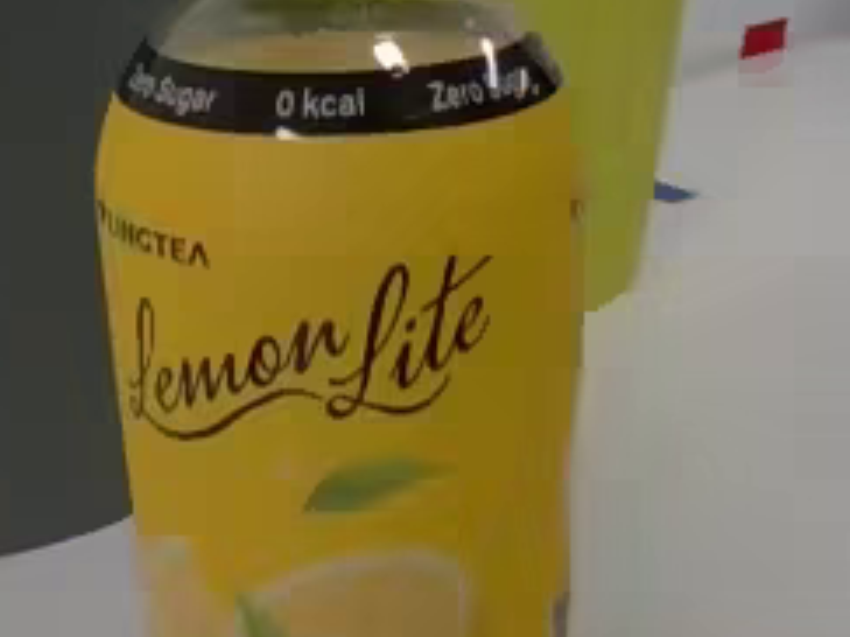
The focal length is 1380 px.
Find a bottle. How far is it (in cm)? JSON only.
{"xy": [341, 243], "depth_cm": 15.0}
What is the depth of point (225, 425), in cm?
16.5
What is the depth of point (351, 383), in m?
0.159
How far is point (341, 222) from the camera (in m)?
0.149
